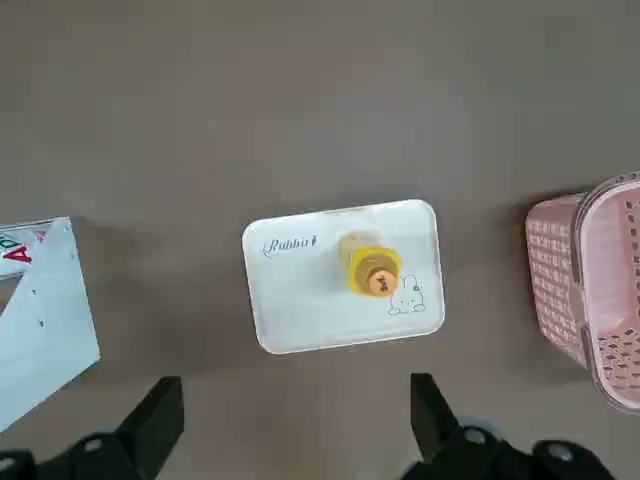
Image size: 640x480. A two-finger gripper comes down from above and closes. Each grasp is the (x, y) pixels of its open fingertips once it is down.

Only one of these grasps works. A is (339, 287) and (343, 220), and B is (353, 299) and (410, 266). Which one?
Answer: B

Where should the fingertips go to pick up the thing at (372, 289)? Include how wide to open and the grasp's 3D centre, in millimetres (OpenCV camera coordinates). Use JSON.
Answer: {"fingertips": [[376, 306], [384, 241]], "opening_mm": 75, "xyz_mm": [66, 37, 435]}

